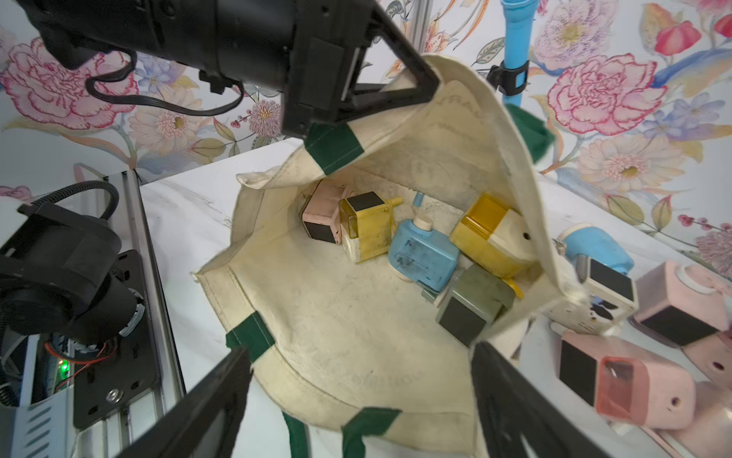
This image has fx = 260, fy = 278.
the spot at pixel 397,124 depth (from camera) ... 19 centimetres
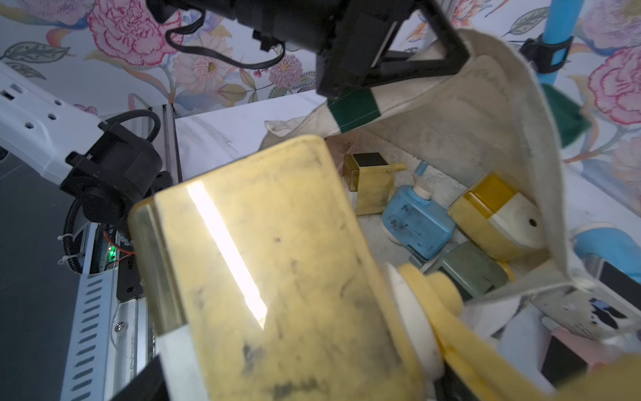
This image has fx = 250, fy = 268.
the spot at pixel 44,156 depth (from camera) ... 23 centimetres
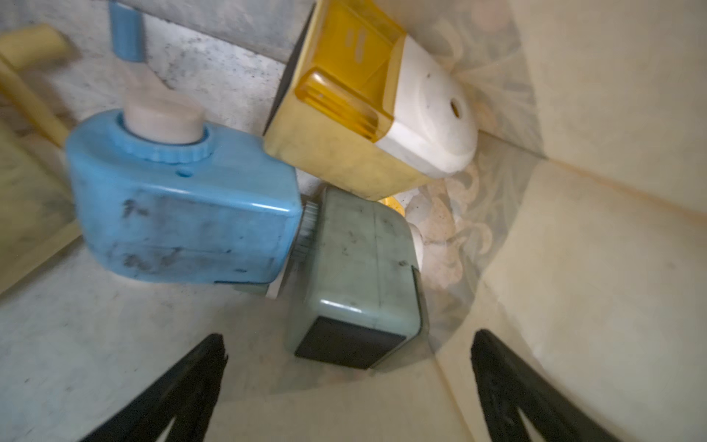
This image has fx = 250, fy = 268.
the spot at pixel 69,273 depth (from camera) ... 12 centimetres
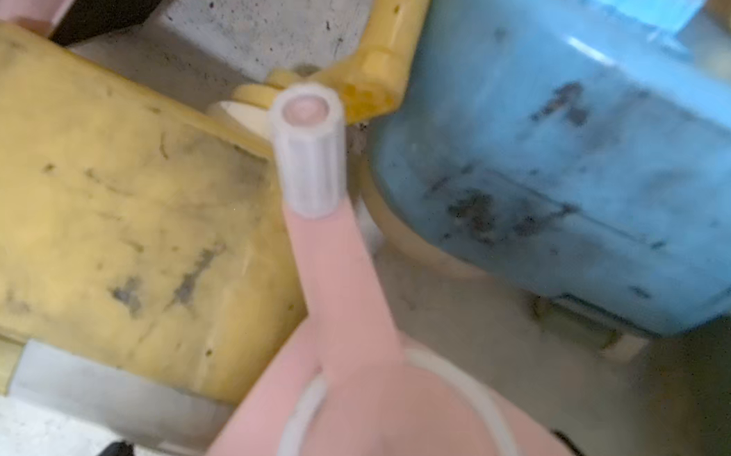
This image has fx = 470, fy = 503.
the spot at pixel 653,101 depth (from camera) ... 8 centimetres
